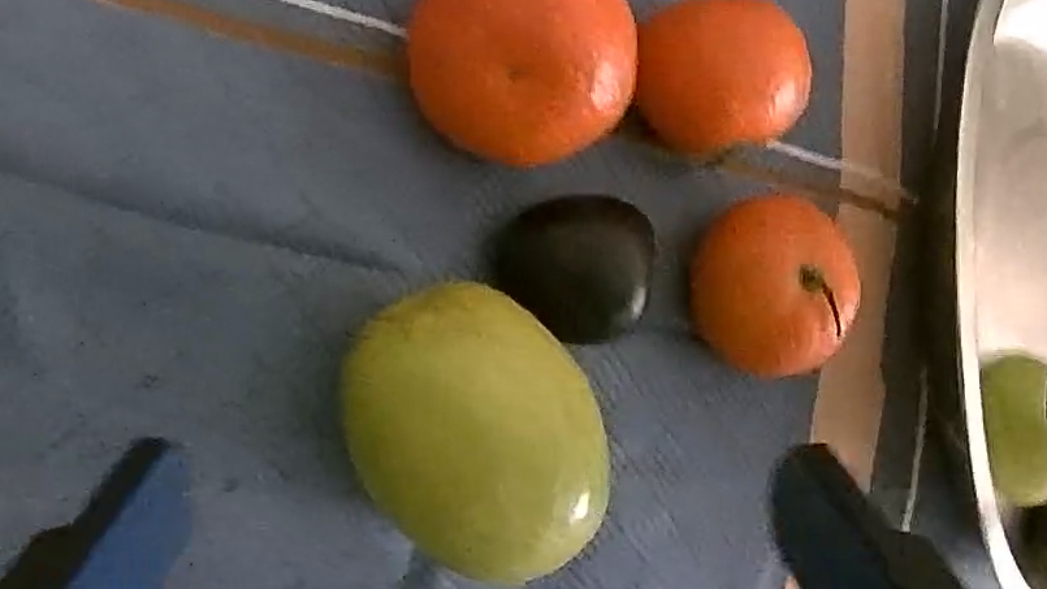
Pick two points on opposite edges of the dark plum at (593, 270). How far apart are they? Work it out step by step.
True size ~ 2.8 cm
Edges: (521, 211), (644, 312)
Apparent size = sqrt((644 - 521)**2 + (312 - 211)**2) = 159 px
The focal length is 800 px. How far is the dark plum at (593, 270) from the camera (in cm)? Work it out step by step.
Distance from the camera = focal length * true size / apparent size = 800 * 2.8 / 159 = 14.1 cm
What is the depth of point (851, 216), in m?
0.184
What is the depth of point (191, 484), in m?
0.125
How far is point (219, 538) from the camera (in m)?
0.125
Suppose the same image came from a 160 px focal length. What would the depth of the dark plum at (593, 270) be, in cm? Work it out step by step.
Distance from the camera = focal length * true size / apparent size = 160 * 2.8 / 159 = 2.8 cm
